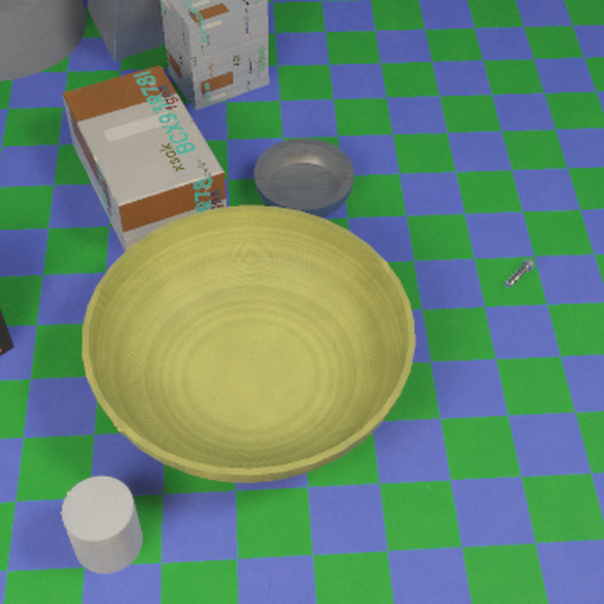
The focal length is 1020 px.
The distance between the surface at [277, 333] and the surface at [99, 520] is 13.7 cm.
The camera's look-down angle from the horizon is 52°.
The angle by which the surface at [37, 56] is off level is 90°.
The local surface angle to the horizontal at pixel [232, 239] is 61°.
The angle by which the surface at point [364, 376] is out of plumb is 51°.
